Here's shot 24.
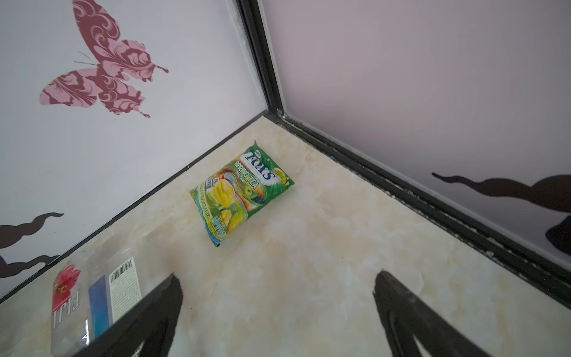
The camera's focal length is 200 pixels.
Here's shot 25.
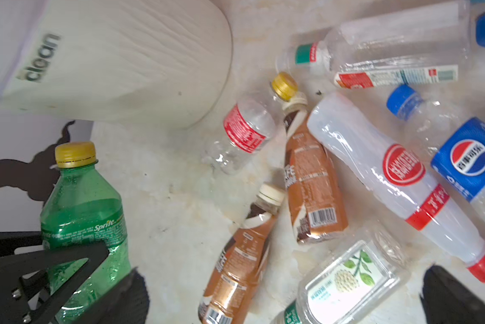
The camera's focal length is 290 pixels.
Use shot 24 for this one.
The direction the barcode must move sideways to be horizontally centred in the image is right.
